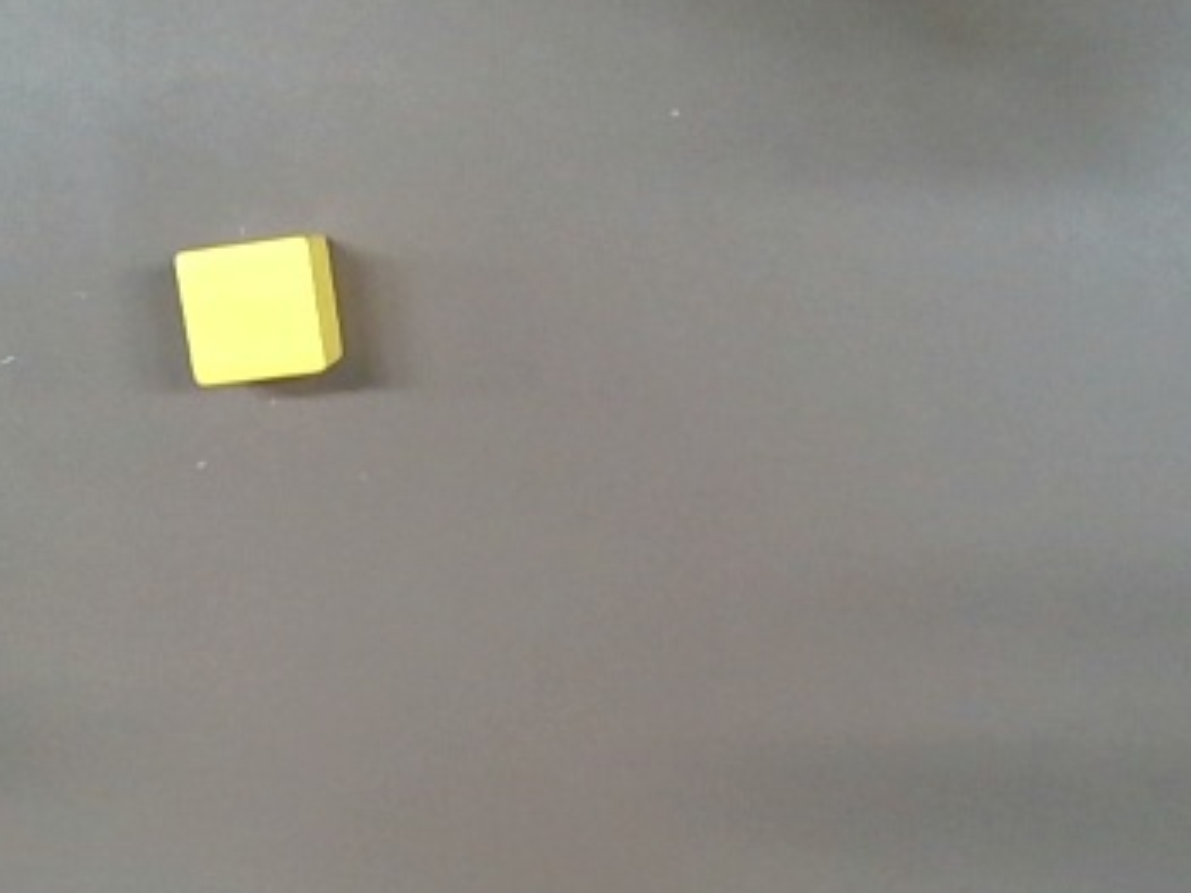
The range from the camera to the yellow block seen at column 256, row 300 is 0.480 m.
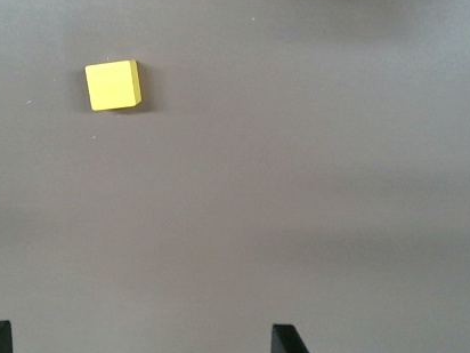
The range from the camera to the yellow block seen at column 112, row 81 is 0.480 m.
